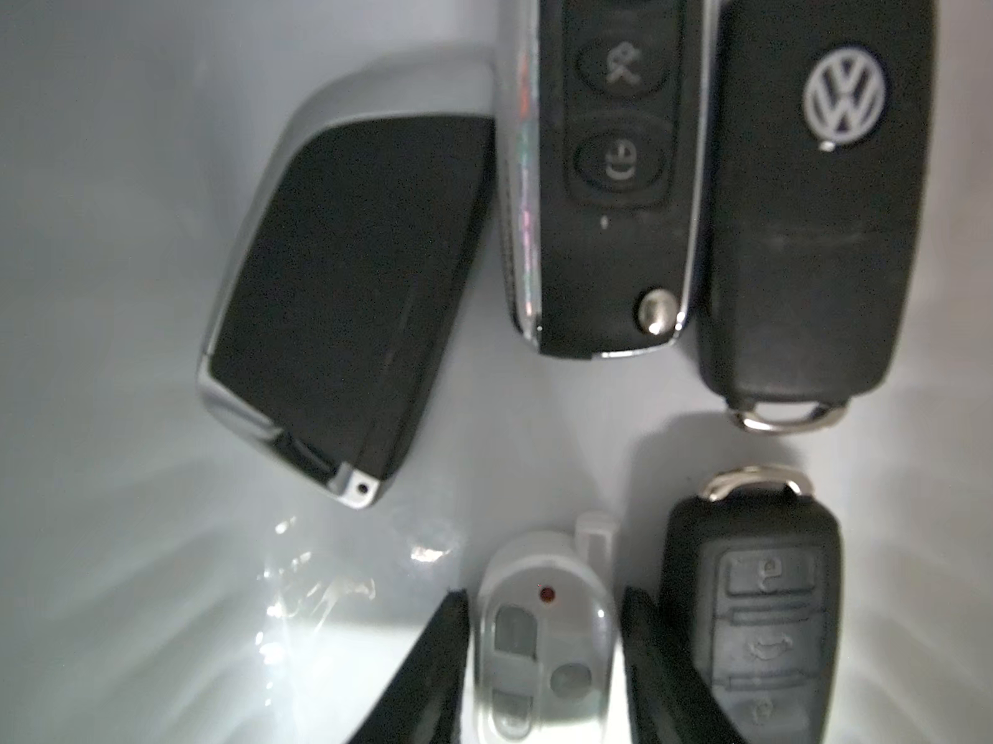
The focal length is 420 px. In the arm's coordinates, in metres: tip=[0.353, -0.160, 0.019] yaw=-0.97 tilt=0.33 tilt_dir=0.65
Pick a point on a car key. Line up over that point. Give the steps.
Car key: pixel (548, 652)
Going straight down, the gripper lands at: (553, 611)
Error right in the picture ≈ -0.001 m
Error up in the picture ≈ 0.003 m
Picture right, in the arm's axes = (cos(yaw), sin(yaw)) = (cos(-0.97), sin(-0.97)) = (0.565, -0.825)
Picture up, in the arm's axes = (-sin(yaw), cos(yaw)) = (0.825, 0.565)
Move = error right * picture right + error up * picture up = -0.001 * (0.565, -0.825) + 0.003 * (0.825, 0.565) = (0.002, 0.003) m
Goal = tip + move = (0.353, -0.160) + (0.002, 0.003) = (0.355, -0.157) m
Length of the move = sqrt(0.002^2 + 0.003^2) = 0.004 m
Lined up before moving (within 0.02 m)? 0.004 < 0.02, so yes
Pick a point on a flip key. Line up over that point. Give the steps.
Flip key: pixel (602, 175)
Going straight down, the gripper lands at: (553, 611)
Error right in the picture ≈ 0.008 m
Error up in the picture ≈ 0.083 m
Picture right, in the arm's axes = (cos(yaw), sin(yaw)) = (cos(-0.97), sin(-0.97)) = (0.565, -0.825)
Picture up, in the arm's axes = (-sin(yaw), cos(yaw)) = (0.825, 0.565)
Move = error right * picture right + error up * picture up = 0.008 * (0.565, -0.825) + 0.083 * (0.825, 0.565) = (0.073, 0.040) m
Goal = tip + move = (0.353, -0.160) + (0.073, 0.040) = (0.426, -0.120) m
Length of the move = sqrt(0.073^2 + 0.040^2) = 0.083 m
Lined up before moving (within 0.02 m)? 0.083 >= 0.02, so no
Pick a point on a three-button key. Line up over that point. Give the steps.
Three-button key: pixel (750, 621)
Going straight down, the gripper lands at: (553, 611)
Error right in the picture ≈ 0.037 m
Error up in the picture ≈ 0.008 m (measured parallel to the ground, though from here the point appears below the landing spot)
Picture right, in the arm's axes = (cos(yaw), sin(yaw)) = (cos(-0.97), sin(-0.97)) = (0.565, -0.825)
Picture up, in the arm's axes = (-sin(yaw), cos(yaw)) = (0.825, 0.565)
Move = error right * picture right + error up * picture up = 0.037 * (0.565, -0.825) + 0.008 * (0.825, 0.565) = (0.028, -0.026) m
Goal = tip + move = (0.353, -0.160) + (0.028, -0.026) = (0.381, -0.186) m
Length of the move = sqrt(0.028^2 + (-0.026)^2) = 0.038 m
Lined up before moving (within 0.02 m)? 0.038 >= 0.02, so no
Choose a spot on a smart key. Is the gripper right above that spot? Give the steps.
Smart key: pixel (350, 303)
Going straight down, the gripper lands at: (553, 611)
Error right in the picture ≈ -0.036 m
Error up in the picture ≈ 0.065 m
Picture right, in the arm's axes = (cos(yaw), sin(yaw)) = (cos(-0.97), sin(-0.97)) = (0.565, -0.825)
Picture up, in the arm's axes = (-sin(yaw), cos(yaw)) = (0.825, 0.565)
Move = error right * picture right + error up * picture up = -0.036 * (0.565, -0.825) + 0.065 * (0.825, 0.565) = (0.033, 0.066) m
Goal = tip + move = (0.353, -0.160) + (0.033, 0.066) = (0.386, -0.094) m
Length of the move = sqrt(0.033^2 + 0.066^2) = 0.074 m
Lined up (within 0.02 m)? 0.074 >= 0.02, so no
